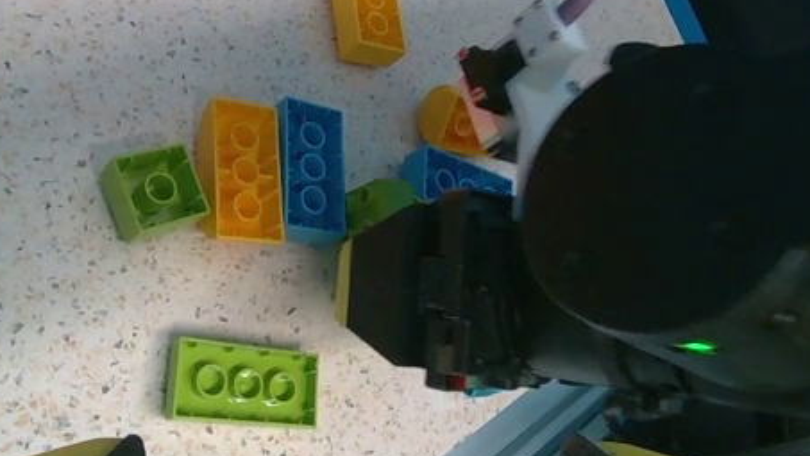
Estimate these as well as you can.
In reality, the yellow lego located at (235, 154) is 35 millimetres wide.
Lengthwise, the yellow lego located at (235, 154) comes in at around 62 millimetres.
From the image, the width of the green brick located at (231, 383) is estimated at 31 millimetres.
